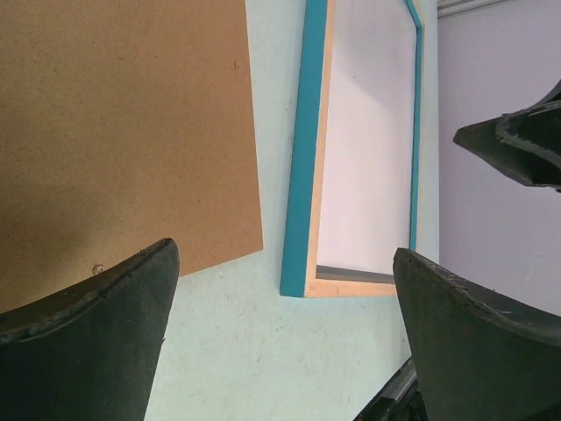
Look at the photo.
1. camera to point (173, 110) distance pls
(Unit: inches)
~7in.
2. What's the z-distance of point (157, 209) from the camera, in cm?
~18cm.
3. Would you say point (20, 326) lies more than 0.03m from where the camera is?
Yes.
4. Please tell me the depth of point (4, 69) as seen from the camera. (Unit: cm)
~13cm.
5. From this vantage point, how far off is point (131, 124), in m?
~0.17m.
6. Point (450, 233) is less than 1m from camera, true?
Yes.
